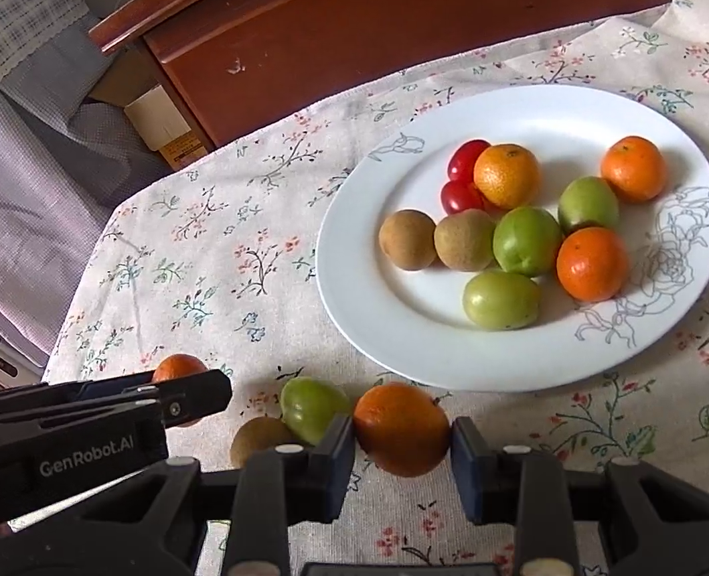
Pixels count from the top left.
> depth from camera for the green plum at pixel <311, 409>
About 19.2 centimeters.
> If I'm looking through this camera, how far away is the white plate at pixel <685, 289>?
About 16.1 centimeters.
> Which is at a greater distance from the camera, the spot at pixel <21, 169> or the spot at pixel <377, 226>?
The spot at pixel <21, 169>.
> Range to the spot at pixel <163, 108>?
About 52.5 centimeters.
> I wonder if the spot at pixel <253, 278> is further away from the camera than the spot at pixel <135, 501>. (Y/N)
Y.
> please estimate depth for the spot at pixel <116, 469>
About 12.5 centimeters.
